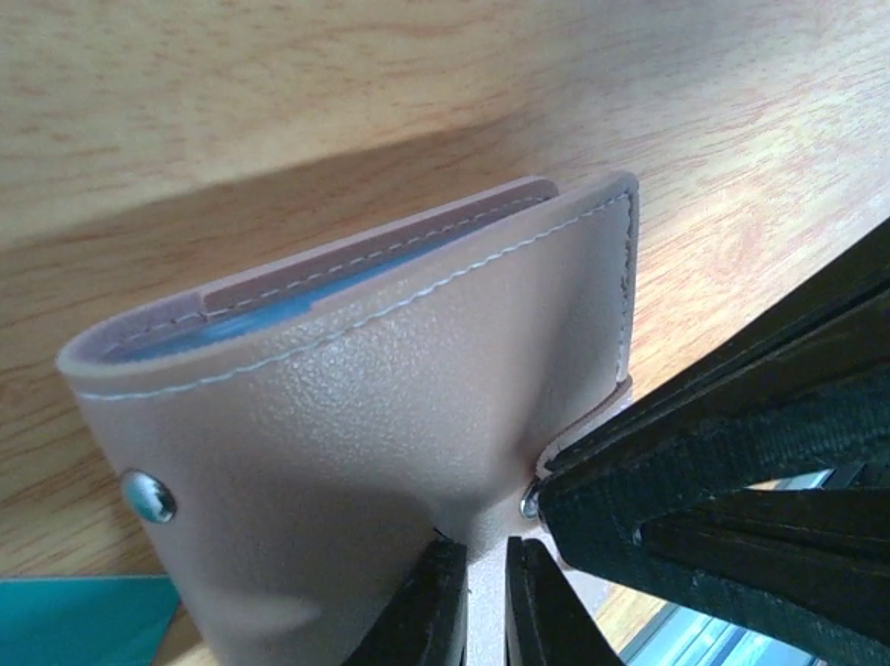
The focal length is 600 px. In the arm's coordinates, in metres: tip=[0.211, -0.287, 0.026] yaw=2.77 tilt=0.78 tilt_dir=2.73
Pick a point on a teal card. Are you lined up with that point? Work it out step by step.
Teal card: at (79, 637)
Going straight down, the gripper lands at: (472, 560)
Offset right in the picture ≈ -0.050 m
Offset up in the picture ≈ 0.010 m, after correcting for the viewing angle (in raw pixels, the point is below the landing spot)
Picture right, in the arm's axes = (cos(yaw), sin(yaw)) = (cos(2.77), sin(2.77)) = (-0.932, 0.363)
Picture up, in the arm's axes = (-sin(yaw), cos(yaw)) = (-0.363, -0.932)
Move = offset right * picture right + offset up * picture up = -0.050 * (-0.932, 0.363) + 0.010 * (-0.363, -0.932) = (0.043, -0.027) m
Goal = tip + move = (0.211, -0.287) + (0.043, -0.027) = (0.254, -0.314) m
Distance to move = sqrt(0.043^2 + (-0.027)^2) = 0.051 m
Lined up (within 0.02 m)? 0.051 >= 0.02, so no
